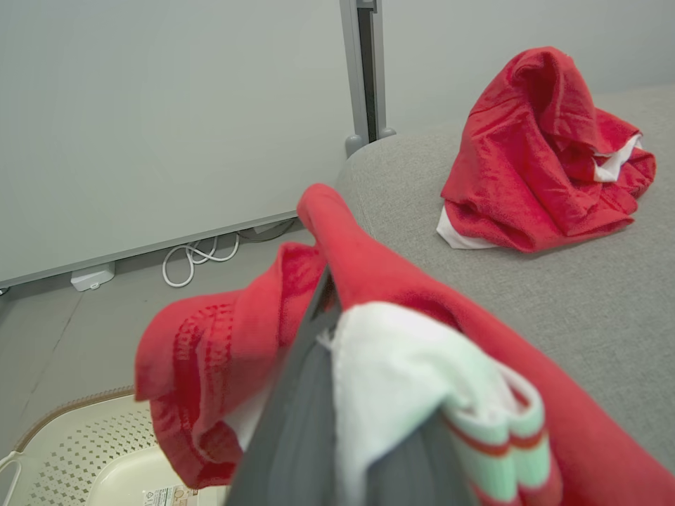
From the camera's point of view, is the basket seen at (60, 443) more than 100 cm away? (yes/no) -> no
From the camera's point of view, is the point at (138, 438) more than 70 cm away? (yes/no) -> no
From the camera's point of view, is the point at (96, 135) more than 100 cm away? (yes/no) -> no
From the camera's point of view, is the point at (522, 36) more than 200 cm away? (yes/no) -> no
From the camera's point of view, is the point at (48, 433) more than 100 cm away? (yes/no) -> no
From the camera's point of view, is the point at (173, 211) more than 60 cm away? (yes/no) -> yes
